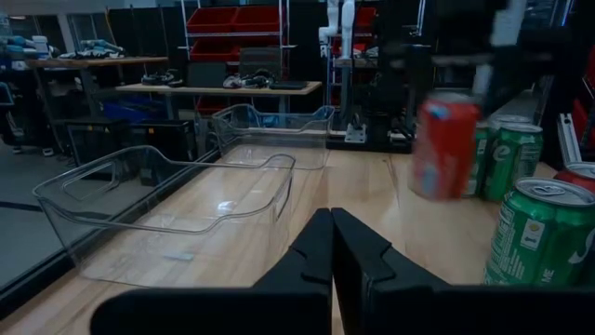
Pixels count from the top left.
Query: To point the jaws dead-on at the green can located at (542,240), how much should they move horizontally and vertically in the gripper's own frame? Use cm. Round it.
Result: right 19 and down 8
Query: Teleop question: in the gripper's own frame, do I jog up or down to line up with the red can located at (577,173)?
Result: down
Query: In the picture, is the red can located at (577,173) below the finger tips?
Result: no
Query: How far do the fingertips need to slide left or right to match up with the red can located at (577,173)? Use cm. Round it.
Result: right 26
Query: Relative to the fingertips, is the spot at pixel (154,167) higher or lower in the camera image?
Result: higher
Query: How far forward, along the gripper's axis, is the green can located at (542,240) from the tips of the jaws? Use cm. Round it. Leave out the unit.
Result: 11
